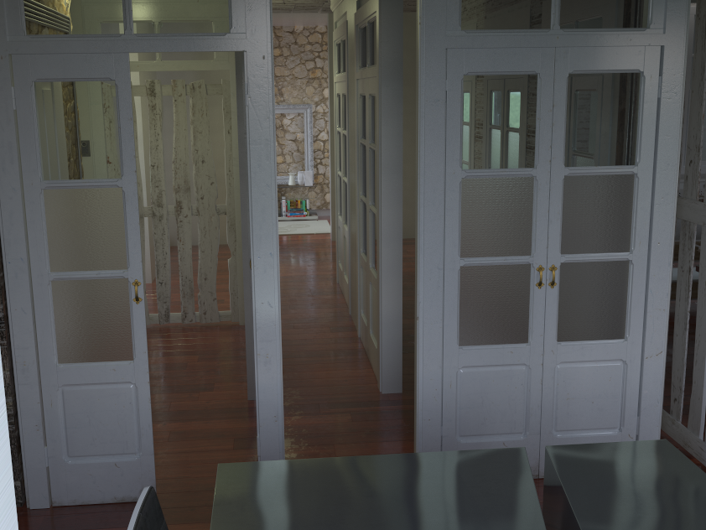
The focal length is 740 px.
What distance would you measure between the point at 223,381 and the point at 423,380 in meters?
1.98

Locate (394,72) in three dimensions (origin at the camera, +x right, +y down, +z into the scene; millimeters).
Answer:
(257, -1191, 4555)

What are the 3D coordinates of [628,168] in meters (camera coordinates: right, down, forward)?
(1.33, -0.47, 3.63)

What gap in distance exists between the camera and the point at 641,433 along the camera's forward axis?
395 centimetres

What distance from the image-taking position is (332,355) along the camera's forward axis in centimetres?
573

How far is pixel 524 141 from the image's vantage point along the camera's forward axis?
11.6 ft

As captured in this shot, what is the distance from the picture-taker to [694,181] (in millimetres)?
3997

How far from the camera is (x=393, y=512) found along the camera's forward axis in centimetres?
244

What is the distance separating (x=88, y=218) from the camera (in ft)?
11.1

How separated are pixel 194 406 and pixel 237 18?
2614 mm

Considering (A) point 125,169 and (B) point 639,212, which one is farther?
(B) point 639,212

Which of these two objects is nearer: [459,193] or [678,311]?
[459,193]

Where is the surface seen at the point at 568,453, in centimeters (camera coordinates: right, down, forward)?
(80, 70, 283)

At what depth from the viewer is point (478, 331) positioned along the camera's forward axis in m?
3.75

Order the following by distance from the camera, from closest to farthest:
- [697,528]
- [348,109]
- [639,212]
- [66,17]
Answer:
1. [697,528]
2. [66,17]
3. [639,212]
4. [348,109]

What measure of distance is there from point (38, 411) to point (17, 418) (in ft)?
0.52

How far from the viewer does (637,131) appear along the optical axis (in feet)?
11.8

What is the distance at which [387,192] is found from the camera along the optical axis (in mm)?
4722

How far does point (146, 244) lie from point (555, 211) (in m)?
5.26

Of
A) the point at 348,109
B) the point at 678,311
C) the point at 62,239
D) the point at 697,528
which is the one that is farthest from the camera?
the point at 348,109

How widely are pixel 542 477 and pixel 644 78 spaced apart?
2.07 m

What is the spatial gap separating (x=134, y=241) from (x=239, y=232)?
2.88 meters

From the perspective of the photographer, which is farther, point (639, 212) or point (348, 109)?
point (348, 109)
